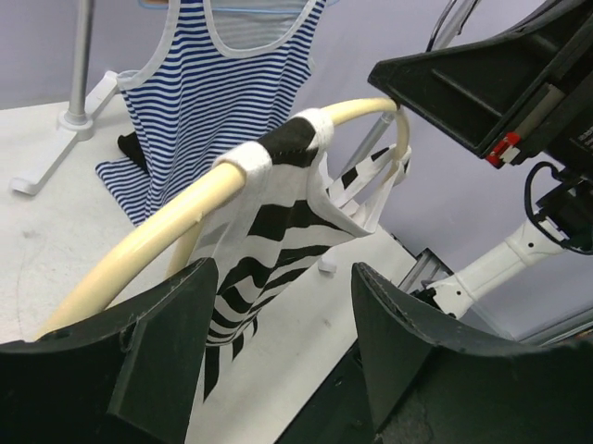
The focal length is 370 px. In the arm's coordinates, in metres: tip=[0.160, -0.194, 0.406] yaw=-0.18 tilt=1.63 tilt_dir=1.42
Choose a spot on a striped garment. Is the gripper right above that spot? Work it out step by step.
Striped garment: pixel (208, 94)
Where the gripper would land: below the image
Error right in the image ≈ -0.057 m
Error up in the image ≈ 0.401 m
Image right, in the arm's axes = (cos(yaw), sin(yaw)) = (cos(-0.18), sin(-0.18)) = (0.984, -0.179)
Image up, in the arm's axes = (-sin(yaw), cos(yaw)) = (0.179, 0.984)
Move = error right × image right + error up × image up = -0.057 × (0.984, -0.179) + 0.401 × (0.179, 0.984) = (0.016, 0.405) m
New position = tip + move = (0.160, -0.194) + (0.016, 0.405) = (0.176, 0.211) m
Length of the move = √(0.016² + 0.405²) = 0.405 m
Lined up (within 0.02 m)? 0.405 ≥ 0.02, so no
